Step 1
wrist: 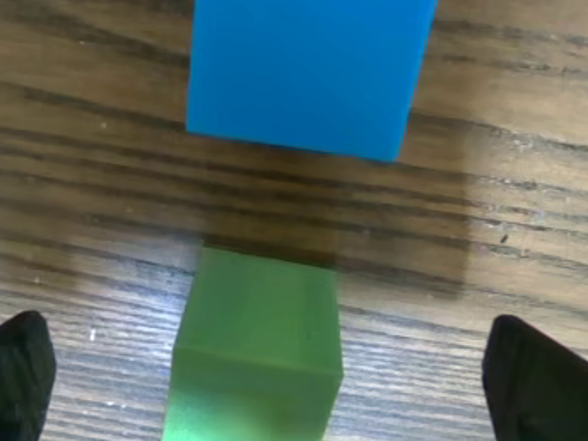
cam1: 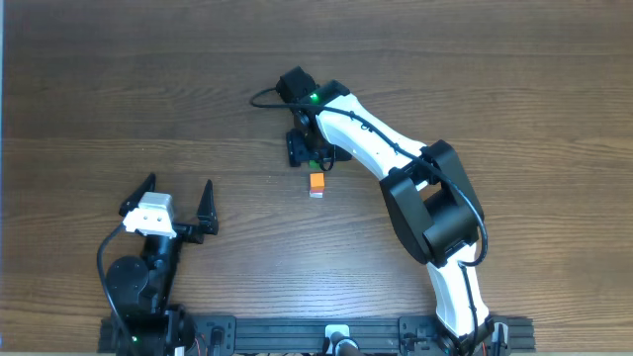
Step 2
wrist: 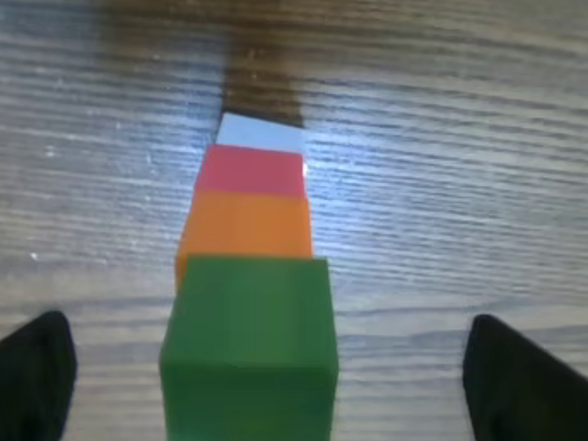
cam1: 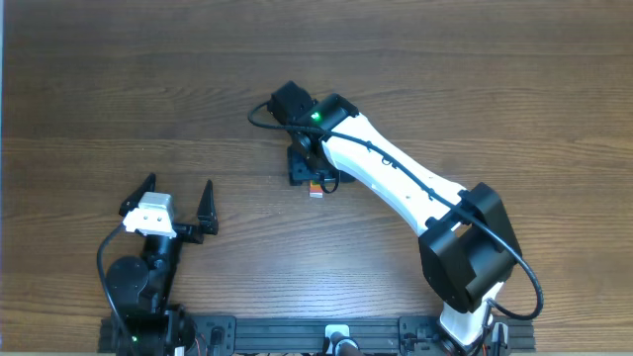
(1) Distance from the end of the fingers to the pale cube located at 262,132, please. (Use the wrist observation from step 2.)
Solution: Around 81 millimetres
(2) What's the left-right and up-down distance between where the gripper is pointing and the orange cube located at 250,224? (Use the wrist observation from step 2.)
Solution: Left 4 millimetres, up 7 millimetres
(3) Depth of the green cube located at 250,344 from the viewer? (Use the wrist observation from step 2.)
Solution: Around 90 millimetres
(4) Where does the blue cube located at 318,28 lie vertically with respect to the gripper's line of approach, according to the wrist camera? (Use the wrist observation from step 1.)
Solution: Up 57 millimetres
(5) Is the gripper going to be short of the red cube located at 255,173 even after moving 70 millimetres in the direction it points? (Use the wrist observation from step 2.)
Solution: Nope
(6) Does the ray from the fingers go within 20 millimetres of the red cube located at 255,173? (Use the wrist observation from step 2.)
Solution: Yep
